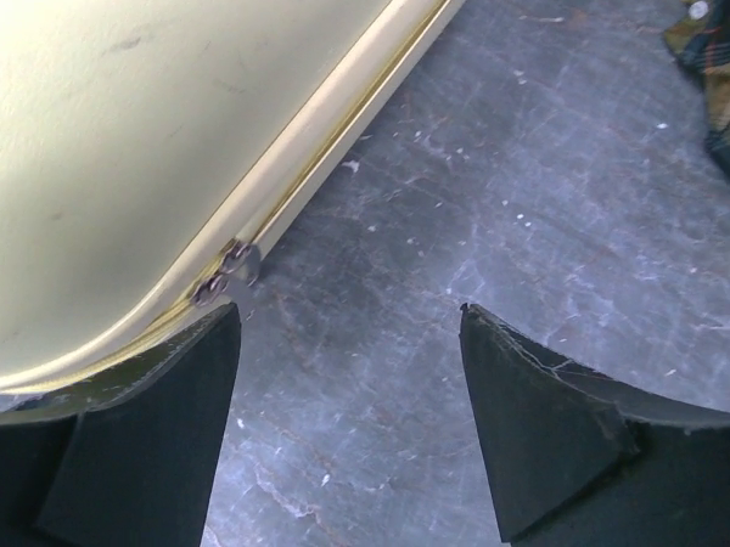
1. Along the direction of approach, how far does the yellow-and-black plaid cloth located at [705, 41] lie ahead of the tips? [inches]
10in
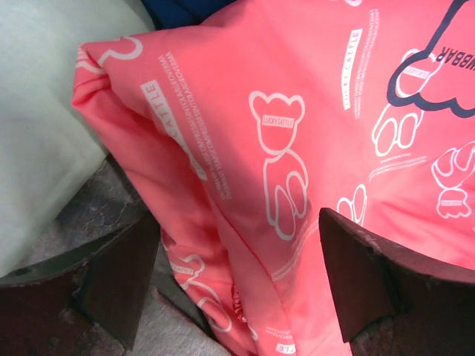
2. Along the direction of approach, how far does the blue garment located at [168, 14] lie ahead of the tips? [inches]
2in
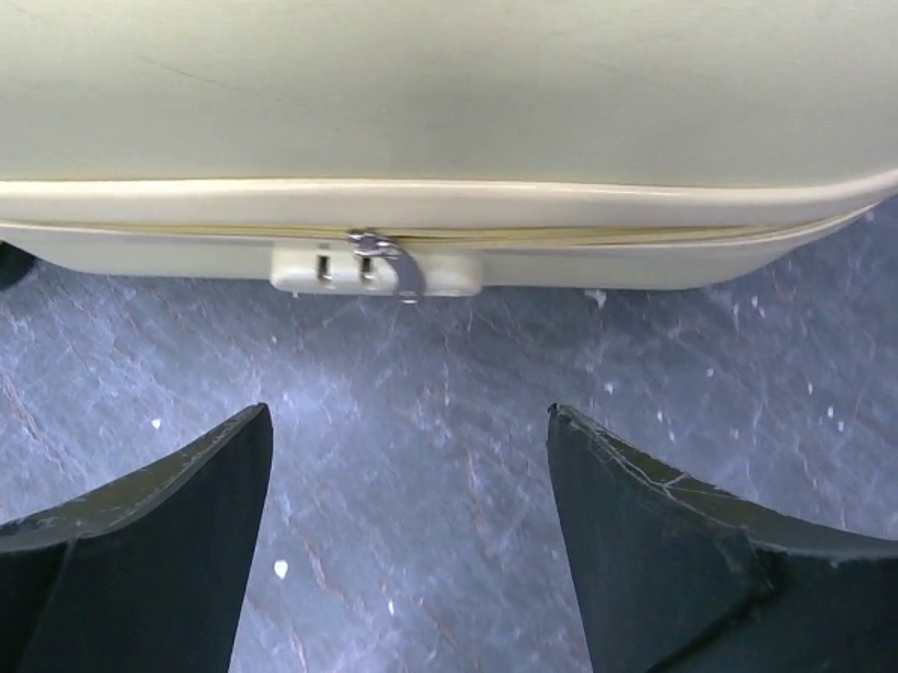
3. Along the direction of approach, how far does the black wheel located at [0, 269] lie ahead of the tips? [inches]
6in
